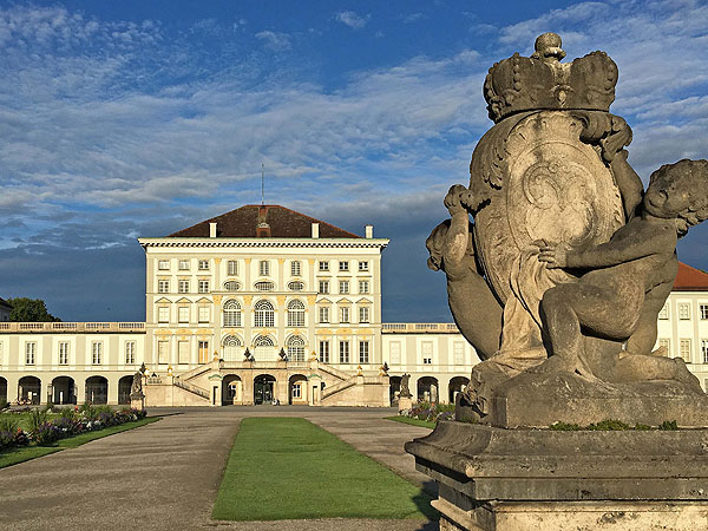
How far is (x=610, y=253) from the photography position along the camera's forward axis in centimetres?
409

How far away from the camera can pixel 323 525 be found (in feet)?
28.0

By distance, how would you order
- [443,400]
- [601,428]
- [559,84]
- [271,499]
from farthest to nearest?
[443,400]
[271,499]
[559,84]
[601,428]

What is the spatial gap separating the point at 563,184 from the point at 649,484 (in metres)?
1.60

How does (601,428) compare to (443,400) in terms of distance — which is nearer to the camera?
(601,428)

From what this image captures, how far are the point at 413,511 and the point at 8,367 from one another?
6426 centimetres

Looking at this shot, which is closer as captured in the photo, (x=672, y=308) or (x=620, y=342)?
(x=620, y=342)

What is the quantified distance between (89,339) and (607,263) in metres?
68.0

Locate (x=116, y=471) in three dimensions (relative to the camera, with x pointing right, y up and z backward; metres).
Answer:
(-4.01, -3.48, -14.10)

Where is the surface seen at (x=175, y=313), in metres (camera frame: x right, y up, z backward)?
(-14.88, -3.98, -69.66)

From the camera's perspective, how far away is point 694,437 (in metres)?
3.82

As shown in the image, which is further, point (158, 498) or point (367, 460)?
point (367, 460)

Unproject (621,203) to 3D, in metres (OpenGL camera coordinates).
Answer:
(1.42, 0.33, -4.50)

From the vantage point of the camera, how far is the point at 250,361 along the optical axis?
62802 mm

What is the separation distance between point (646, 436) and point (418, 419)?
29.9 meters

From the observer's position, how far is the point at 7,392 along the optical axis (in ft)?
220

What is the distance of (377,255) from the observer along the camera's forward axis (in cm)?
7182

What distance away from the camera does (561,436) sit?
12.3 feet

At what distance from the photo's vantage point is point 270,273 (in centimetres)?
7060

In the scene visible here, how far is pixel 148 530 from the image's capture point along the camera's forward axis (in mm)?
8414

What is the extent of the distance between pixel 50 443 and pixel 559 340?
1977 centimetres

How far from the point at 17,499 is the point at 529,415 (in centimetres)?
901

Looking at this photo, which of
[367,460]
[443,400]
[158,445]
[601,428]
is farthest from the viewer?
[443,400]
